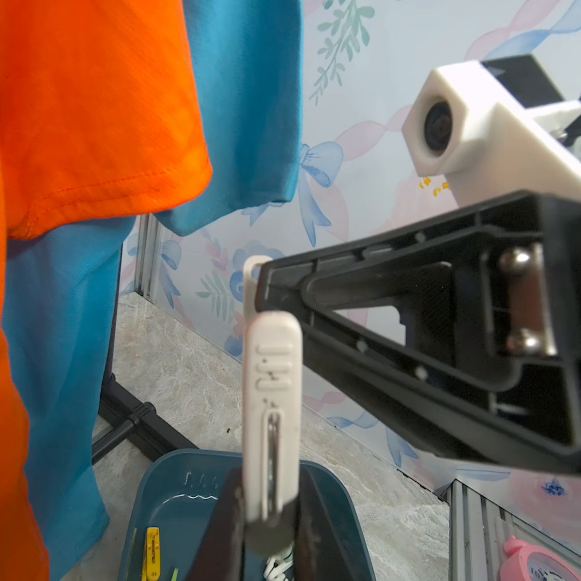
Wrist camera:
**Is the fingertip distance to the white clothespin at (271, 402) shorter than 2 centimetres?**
Nope

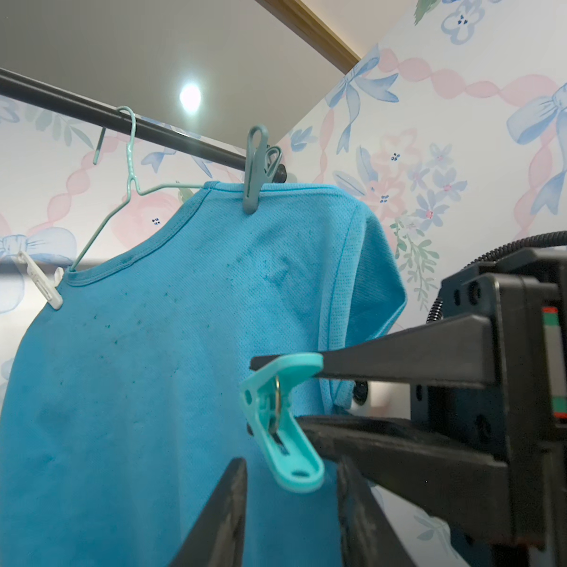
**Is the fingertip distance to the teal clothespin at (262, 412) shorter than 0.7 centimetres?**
Nope

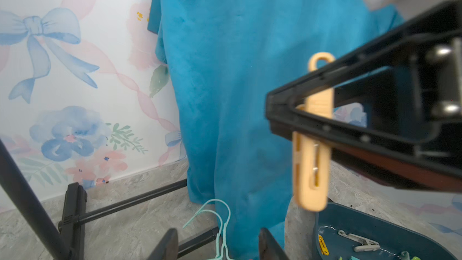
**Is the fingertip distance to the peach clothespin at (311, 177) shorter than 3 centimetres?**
Nope

